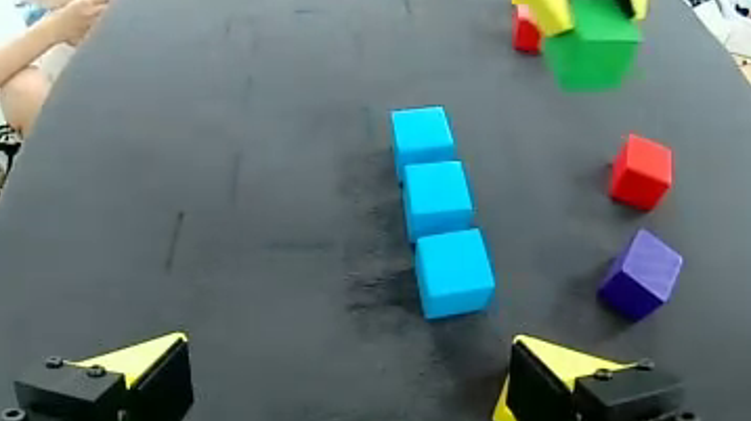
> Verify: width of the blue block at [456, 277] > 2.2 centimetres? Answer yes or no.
yes
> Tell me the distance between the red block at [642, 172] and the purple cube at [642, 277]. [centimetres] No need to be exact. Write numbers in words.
seven centimetres
